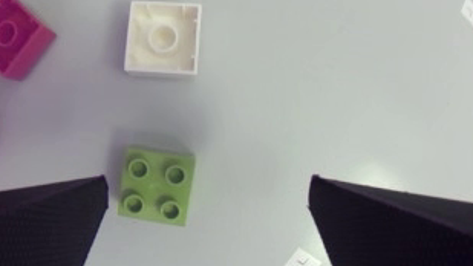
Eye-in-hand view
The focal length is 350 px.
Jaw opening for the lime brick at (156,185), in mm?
30 millimetres

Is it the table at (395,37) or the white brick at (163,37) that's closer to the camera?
the white brick

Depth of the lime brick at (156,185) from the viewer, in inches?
5.8 inches

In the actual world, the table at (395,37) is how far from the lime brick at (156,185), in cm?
15.2 centimetres

